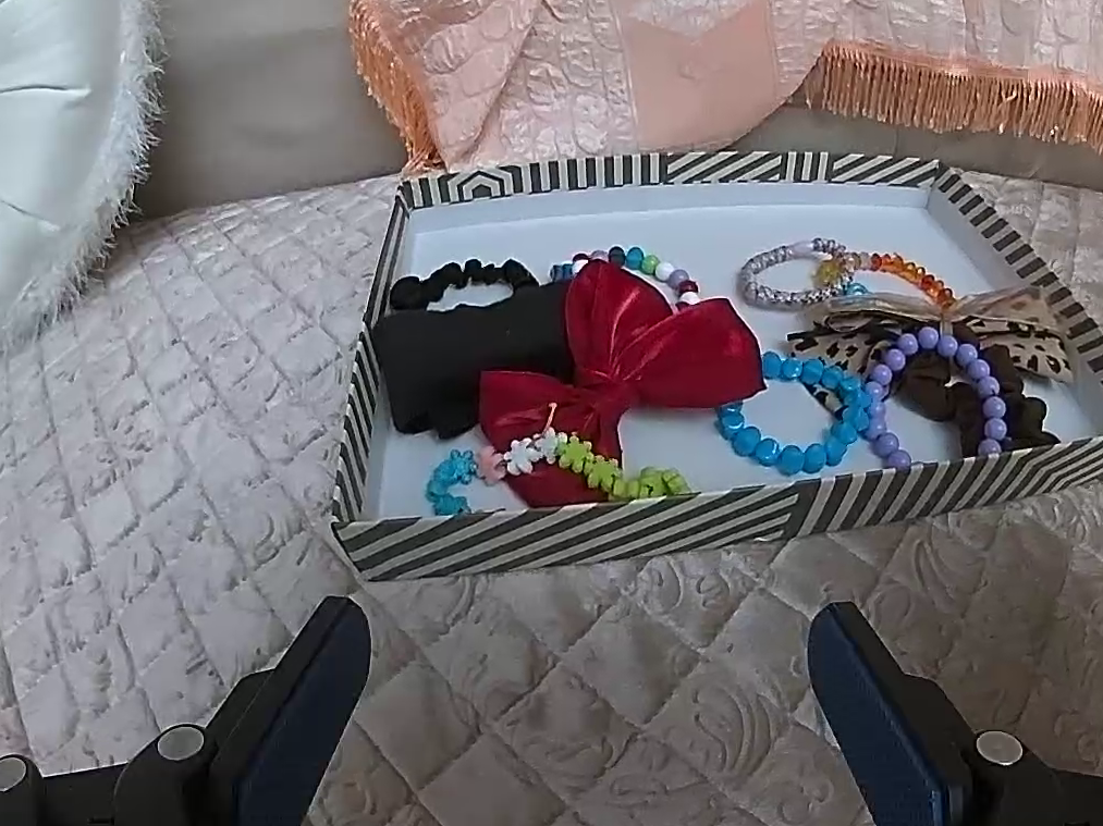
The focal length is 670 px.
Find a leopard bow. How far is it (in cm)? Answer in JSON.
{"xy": [1029, 349], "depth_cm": 26.2}
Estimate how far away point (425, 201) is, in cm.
34.6
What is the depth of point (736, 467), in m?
0.246
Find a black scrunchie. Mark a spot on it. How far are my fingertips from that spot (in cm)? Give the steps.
Where the fingertips would meet: at (587, 619), depth ≈ 13.1 cm
Black scrunchie: at (456, 365), depth ≈ 24.0 cm
Forward = object depth − fingertip depth = 24.0 − 13.1 = 10.9 cm
Right of the fingertips ≈ -4.8 cm
Down from the fingertips ≈ -6.4 cm
Straight-line distance = √(forward² + right² + down²) = √(10.9² + (-4.8)² + (-6.4)²) = 13.5 cm
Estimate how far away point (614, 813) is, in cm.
16.6
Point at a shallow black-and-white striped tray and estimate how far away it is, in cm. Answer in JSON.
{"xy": [707, 519], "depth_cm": 20.7}
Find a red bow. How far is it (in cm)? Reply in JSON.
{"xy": [652, 365], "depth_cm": 24.6}
